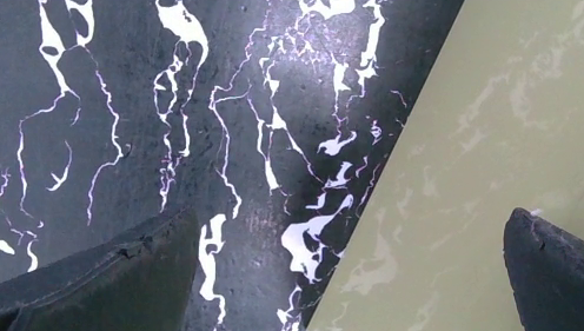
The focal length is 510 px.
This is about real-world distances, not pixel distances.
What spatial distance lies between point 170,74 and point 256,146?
0.058m

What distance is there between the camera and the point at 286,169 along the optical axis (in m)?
0.290

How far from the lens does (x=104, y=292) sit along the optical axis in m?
0.097

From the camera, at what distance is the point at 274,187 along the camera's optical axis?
0.292 metres

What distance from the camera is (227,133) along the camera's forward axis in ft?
0.925

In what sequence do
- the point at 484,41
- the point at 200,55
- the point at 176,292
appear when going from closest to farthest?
the point at 176,292
the point at 484,41
the point at 200,55

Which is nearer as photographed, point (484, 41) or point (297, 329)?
point (484, 41)

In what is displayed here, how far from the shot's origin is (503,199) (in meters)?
0.173

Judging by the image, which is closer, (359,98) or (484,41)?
(484,41)

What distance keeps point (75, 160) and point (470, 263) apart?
20.4cm

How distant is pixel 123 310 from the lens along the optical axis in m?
0.106

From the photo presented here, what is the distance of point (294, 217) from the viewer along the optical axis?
0.974 feet

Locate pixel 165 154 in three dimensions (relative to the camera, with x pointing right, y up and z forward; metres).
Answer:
(-0.066, 0.006, 0.281)

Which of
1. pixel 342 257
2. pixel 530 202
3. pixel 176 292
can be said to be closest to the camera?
pixel 176 292

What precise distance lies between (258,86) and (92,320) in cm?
19.7

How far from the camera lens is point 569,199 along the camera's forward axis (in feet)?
0.462

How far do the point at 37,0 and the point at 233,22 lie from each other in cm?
9.2

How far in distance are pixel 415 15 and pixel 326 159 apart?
0.311 feet

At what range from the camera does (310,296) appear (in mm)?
311

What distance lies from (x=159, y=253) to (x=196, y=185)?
6.48 inches

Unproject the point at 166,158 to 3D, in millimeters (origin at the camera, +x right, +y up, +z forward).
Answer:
(-65, 4, 282)

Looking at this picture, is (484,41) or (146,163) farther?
(146,163)

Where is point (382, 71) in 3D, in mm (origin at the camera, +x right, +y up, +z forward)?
(51, 53, 282)
